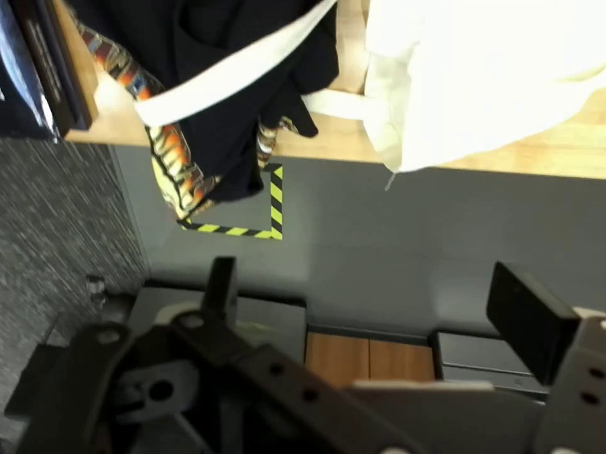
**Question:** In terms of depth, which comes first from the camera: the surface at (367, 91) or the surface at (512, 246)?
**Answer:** The surface at (367, 91).

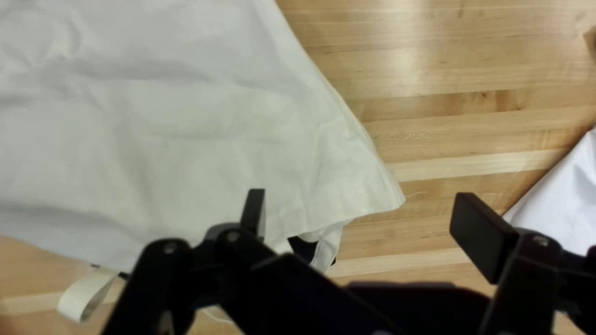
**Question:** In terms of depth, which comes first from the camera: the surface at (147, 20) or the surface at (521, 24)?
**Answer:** The surface at (147, 20).

